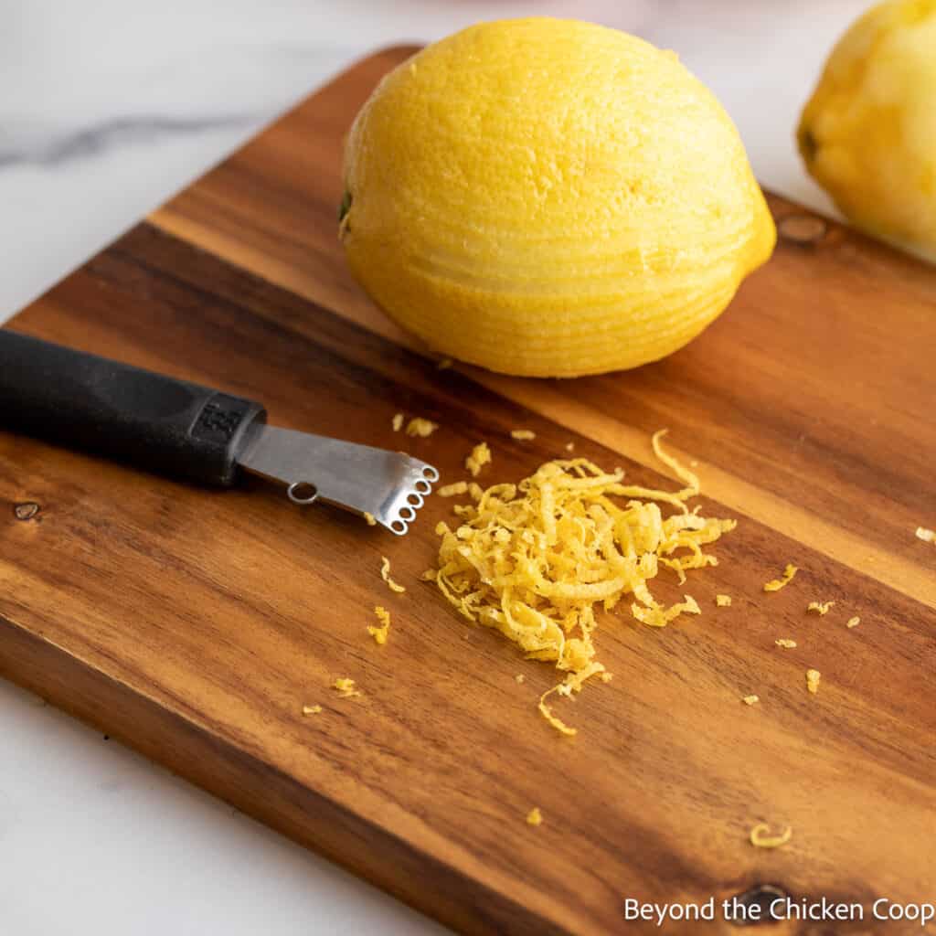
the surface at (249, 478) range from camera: 37.0 centimetres
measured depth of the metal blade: 36.2 centimetres
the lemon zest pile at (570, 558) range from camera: 34.9 centimetres
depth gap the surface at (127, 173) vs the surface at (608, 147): 12.2 centimetres
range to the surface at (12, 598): 34.7 centimetres
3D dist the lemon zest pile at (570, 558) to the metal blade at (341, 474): 4.6 centimetres
